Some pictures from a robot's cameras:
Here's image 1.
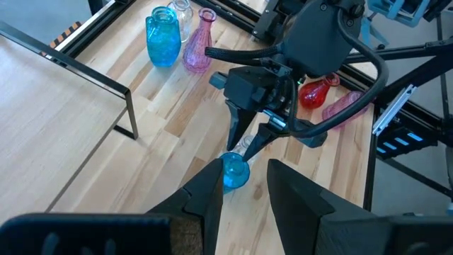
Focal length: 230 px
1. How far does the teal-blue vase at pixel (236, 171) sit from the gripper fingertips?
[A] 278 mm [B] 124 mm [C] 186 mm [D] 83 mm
A
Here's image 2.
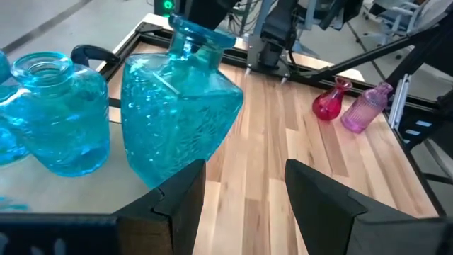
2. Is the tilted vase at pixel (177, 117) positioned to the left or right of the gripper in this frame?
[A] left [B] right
A
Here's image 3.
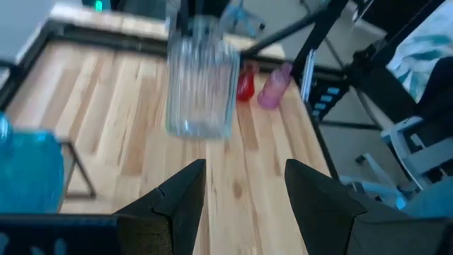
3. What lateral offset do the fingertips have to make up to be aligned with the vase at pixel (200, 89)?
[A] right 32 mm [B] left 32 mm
B
